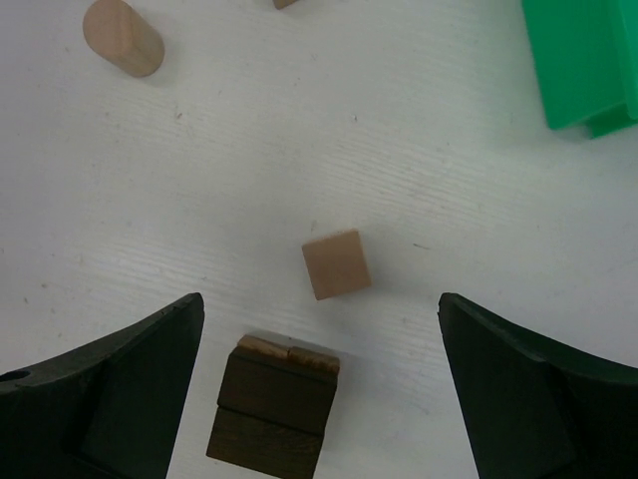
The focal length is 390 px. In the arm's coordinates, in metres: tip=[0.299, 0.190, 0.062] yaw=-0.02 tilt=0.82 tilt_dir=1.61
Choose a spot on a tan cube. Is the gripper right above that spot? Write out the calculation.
Tan cube: pixel (335, 258)
Spot straight below the gripper: (331, 275)
Gap right in the image: about 0.002 m
Gap up in the image: about 0.009 m
Image right, in the arm's axes = (cos(yaw), sin(yaw)) = (cos(-0.02), sin(-0.02)) = (1.000, -0.020)
Image up, in the arm's axes = (-sin(yaw), cos(yaw)) = (0.020, 1.000)
Move = gap right * image right + gap up * image up = 0.002 * (1.000, -0.020) + 0.009 * (0.020, 1.000) = (0.002, 0.009) m
New position = tip + move = (0.299, 0.190) + (0.002, 0.009) = (0.301, 0.199) m
Distance to move = sqrt(0.002^2 + 0.009^2) = 0.009 m
Lined up (within 0.02 m)? 0.009 < 0.02, so yes
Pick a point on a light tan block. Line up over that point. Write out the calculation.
Light tan block: pixel (118, 34)
Spot straight below the gripper: (331, 275)
Gap right in the image: about -0.107 m
Gap up in the image: about 0.122 m
Image right, in the arm's axes = (cos(yaw), sin(yaw)) = (cos(-0.02), sin(-0.02)) = (1.000, -0.020)
Image up, in the arm's axes = (-sin(yaw), cos(yaw)) = (0.020, 1.000)
Move = gap right * image right + gap up * image up = -0.107 * (1.000, -0.020) + 0.122 * (0.020, 1.000) = (-0.105, 0.124) m
New position = tip + move = (0.299, 0.190) + (-0.105, 0.124) = (0.194, 0.314) m
Distance to move = sqrt((-0.105)^2 + 0.124^2) = 0.162 m
Lined up before the move (within 0.02 m)? 0.162 >= 0.02, so no
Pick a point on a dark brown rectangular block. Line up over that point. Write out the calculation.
Dark brown rectangular block: pixel (251, 443)
Spot straight below the gripper: (331, 275)
Gap right in the image: about -0.042 m
Gap up in the image: about -0.090 m
Image right, in the arm's axes = (cos(yaw), sin(yaw)) = (cos(-0.02), sin(-0.02)) = (1.000, -0.020)
Image up, in the arm's axes = (-sin(yaw), cos(yaw)) = (0.020, 1.000)
Move = gap right * image right + gap up * image up = -0.042 * (1.000, -0.020) + (-0.090) * (0.020, 1.000) = (-0.044, -0.089) m
New position = tip + move = (0.299, 0.190) + (-0.044, -0.089) = (0.255, 0.101) m
Distance to move = sqrt((-0.044)^2 + (-0.089)^2) = 0.099 m
Lined up before the move (within 0.02 m)? 0.099 >= 0.02, so no
